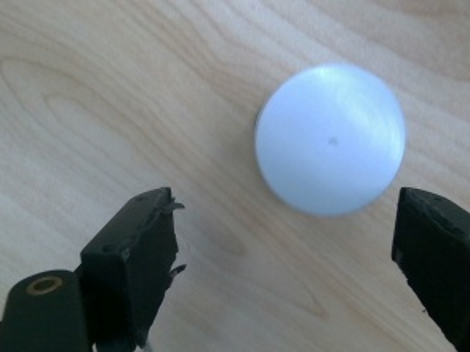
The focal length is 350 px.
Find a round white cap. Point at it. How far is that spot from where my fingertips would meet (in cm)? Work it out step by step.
Where the fingertips would meet: at (284, 212), depth ~ 11.2 cm
Round white cap: at (331, 128), depth ~ 9.0 cm
Ahead = object depth - fingertip depth = 9.0 - 11.2 = -2.2 cm
Right of the fingertips ~ 1.1 cm
Down from the fingertips ~ -2.3 cm
Distance = sqrt(ahead**2 + right**2 + down**2) = sqrt((-2.2)**2 + 1.1**2 + (-2.3)**2) = 3.4 cm
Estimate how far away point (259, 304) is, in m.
0.158
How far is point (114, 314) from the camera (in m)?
0.070
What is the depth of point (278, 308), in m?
0.159
